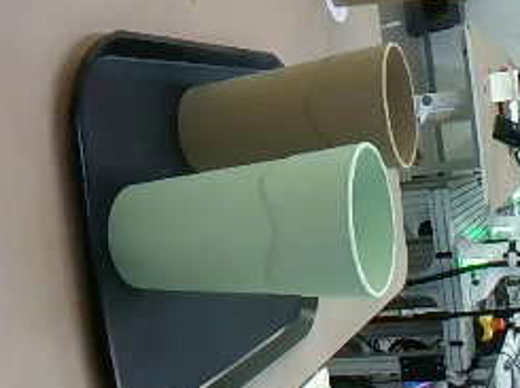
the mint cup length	17.1 centimetres
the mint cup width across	7.1 centimetres
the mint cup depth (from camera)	39.8 centimetres
